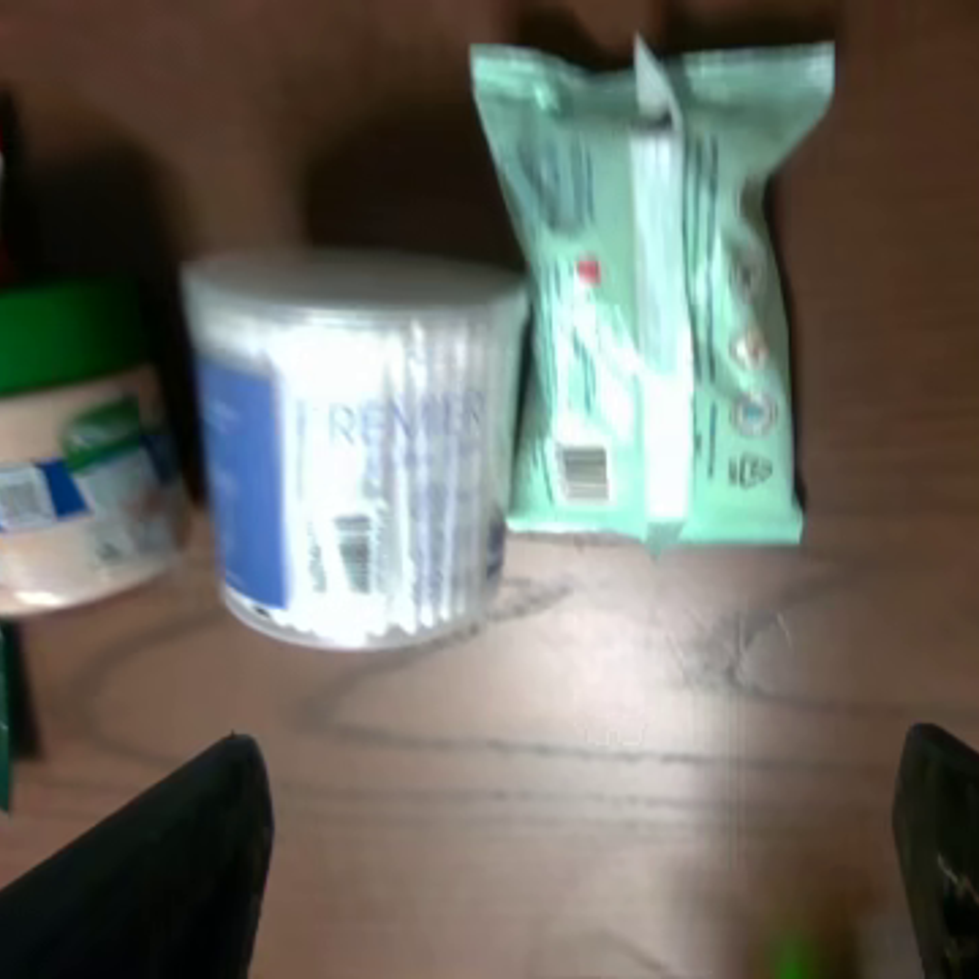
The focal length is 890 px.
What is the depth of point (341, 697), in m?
0.31
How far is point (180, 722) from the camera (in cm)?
32.0
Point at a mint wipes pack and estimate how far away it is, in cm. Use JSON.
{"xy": [643, 150], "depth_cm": 19.9}
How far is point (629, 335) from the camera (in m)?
0.21
